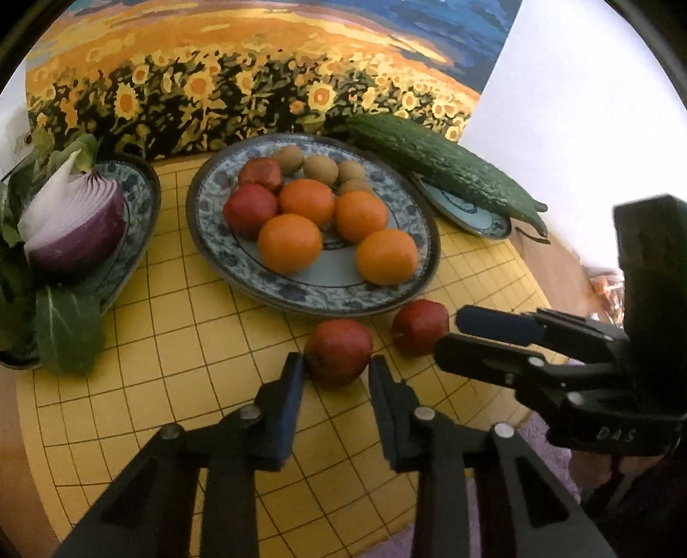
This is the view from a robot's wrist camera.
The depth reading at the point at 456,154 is 22 cm.
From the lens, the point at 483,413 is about 14 cm away.
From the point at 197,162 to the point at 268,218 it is 11 cm.
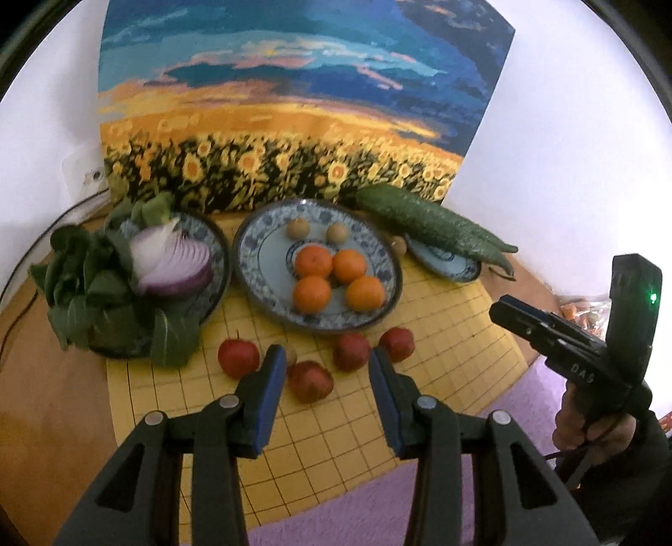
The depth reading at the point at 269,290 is 23 cm.
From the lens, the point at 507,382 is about 25 cm away.
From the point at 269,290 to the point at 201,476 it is 19 cm.
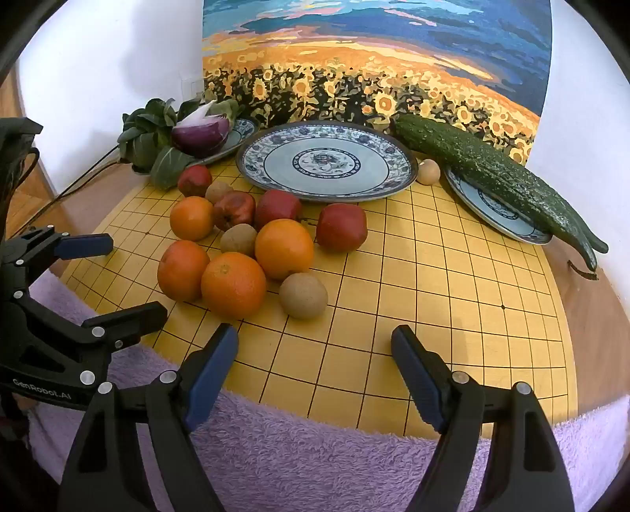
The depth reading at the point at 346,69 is 23 cm.
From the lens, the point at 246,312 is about 11 cm away.
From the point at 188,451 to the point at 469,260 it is 19 cm.
